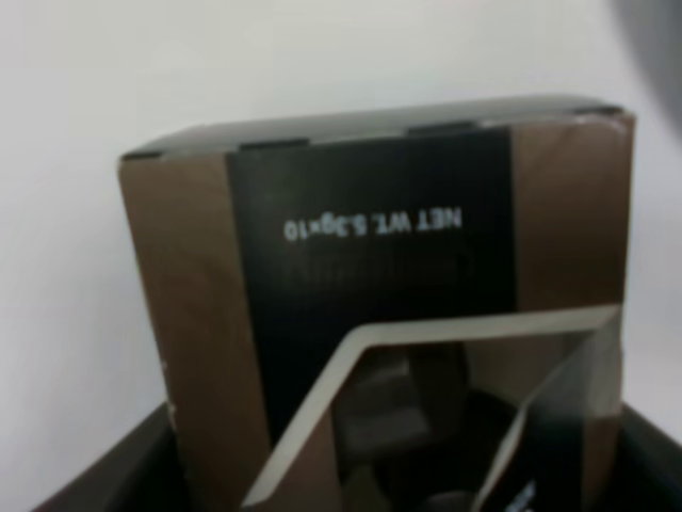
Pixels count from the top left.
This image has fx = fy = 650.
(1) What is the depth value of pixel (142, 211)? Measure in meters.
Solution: 0.070 m
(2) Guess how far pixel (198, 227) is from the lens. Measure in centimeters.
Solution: 7.0 cm
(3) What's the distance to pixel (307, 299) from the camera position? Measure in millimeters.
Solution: 72 mm
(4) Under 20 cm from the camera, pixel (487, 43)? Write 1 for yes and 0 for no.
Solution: 1
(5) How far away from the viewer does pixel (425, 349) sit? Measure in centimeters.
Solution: 7.4 cm
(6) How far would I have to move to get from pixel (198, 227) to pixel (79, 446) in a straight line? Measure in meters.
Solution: 0.080 m
